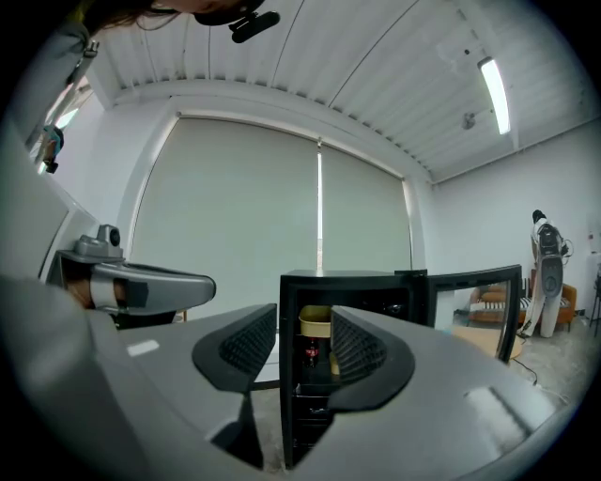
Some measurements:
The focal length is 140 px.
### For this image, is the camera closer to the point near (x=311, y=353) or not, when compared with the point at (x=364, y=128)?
Yes

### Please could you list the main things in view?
Gripper jaws, a black cabinet with an open door, a yellowish container, window blinds, a ceiling light, a brown sofa and a white robot-like figure.

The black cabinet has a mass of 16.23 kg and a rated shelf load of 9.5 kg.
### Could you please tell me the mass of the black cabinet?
16.23 kg

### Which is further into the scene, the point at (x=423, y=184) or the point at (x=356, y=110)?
The point at (x=423, y=184) is farther.

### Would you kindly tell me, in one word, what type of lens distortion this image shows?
Fisheye

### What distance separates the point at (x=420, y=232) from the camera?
About 1.86 m.

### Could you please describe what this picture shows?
A wide fisheye view from a gripper shows its two jaws in front of an open black cabinet, in a white room with large pale window blinds and a white robot-like figure standing on the right.

